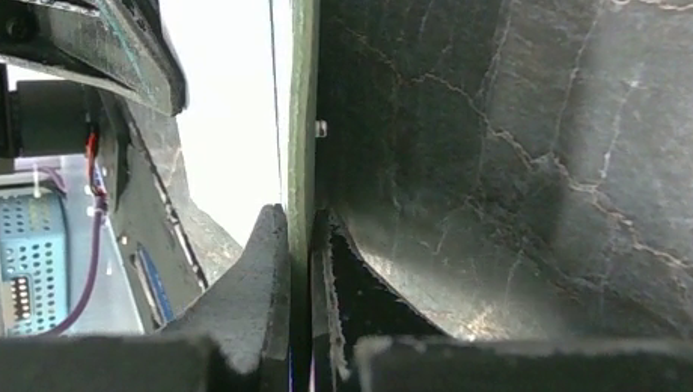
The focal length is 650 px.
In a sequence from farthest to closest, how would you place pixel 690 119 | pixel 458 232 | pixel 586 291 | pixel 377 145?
pixel 377 145, pixel 458 232, pixel 586 291, pixel 690 119

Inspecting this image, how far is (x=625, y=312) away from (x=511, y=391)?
84mm

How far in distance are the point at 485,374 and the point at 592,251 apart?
0.282ft

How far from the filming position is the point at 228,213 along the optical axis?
0.616 ft

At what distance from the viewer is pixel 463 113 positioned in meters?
0.138

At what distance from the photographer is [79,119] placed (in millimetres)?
500

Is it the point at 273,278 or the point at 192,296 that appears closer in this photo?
the point at 273,278

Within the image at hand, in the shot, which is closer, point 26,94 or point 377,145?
point 377,145

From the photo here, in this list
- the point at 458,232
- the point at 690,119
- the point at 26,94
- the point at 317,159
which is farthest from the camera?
the point at 26,94

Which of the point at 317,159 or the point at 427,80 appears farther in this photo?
the point at 317,159

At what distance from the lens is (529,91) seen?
12.1cm

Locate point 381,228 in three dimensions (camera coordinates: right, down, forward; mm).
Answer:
(9, 8, 171)

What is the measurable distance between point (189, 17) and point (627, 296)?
123mm

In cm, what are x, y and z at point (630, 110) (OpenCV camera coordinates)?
(4.4, -1.3, 10.3)

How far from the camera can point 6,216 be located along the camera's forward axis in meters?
0.823

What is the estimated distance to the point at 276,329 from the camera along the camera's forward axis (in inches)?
3.19

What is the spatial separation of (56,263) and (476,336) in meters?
0.815

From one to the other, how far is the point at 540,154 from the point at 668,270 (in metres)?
0.030

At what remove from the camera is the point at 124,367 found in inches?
1.31

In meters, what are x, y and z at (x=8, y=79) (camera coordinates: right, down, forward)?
(-0.265, -0.091, 0.489)

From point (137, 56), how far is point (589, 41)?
0.127m

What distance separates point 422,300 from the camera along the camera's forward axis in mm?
158

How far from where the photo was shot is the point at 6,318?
2.769 feet
